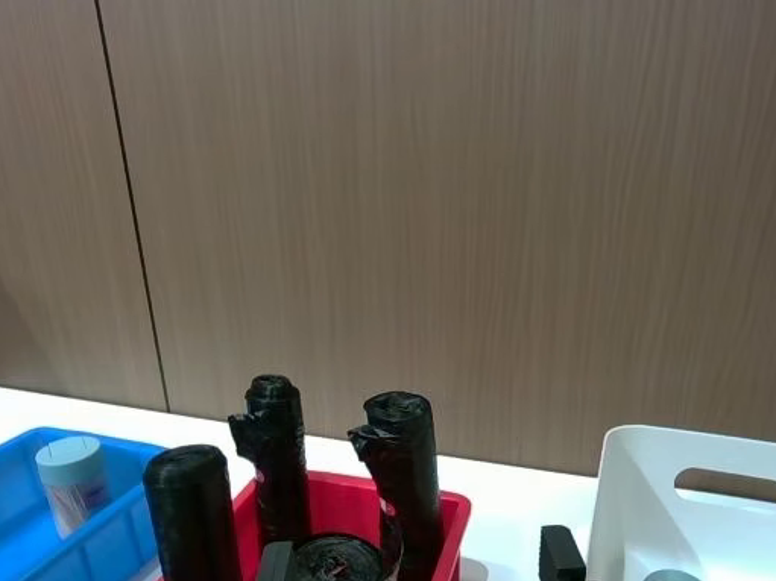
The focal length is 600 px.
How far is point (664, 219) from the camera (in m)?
0.511
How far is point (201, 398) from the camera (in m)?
0.742
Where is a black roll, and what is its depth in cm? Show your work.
Pixel: (186, 481)
Opposite edges: (163, 573), (238, 563)
Apparent size = √((238 − 163)² + (573 − 563)²) = 76 px
Actual size ≈ 4.2 cm
Distance = focal length × actual size ÷ apparent size = 600 × 4.2 ÷ 76 = 33.2 cm
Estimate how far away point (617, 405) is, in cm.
58.3
